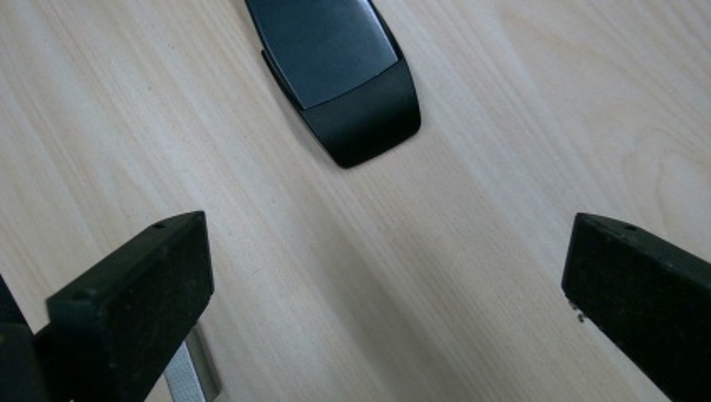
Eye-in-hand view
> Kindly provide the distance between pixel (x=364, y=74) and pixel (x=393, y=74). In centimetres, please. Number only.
1
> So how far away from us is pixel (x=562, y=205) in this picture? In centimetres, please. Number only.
15
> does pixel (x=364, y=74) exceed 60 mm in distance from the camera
yes
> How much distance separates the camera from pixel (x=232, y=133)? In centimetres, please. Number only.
16
